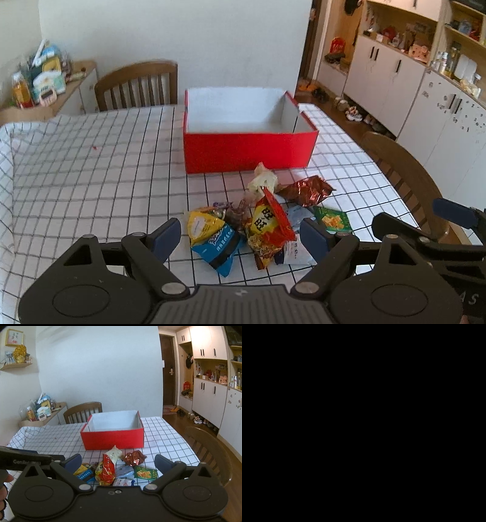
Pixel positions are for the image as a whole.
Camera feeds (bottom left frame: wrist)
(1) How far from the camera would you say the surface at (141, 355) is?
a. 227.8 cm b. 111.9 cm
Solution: b. 111.9 cm
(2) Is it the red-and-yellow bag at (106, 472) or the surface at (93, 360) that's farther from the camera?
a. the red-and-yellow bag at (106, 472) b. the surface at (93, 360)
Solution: b. the surface at (93, 360)
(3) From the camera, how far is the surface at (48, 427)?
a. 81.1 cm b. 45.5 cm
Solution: a. 81.1 cm
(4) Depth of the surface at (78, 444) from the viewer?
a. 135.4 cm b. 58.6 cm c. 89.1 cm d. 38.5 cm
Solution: b. 58.6 cm
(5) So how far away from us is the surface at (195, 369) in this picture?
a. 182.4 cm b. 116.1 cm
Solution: a. 182.4 cm
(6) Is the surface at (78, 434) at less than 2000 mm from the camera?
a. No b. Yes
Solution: b. Yes
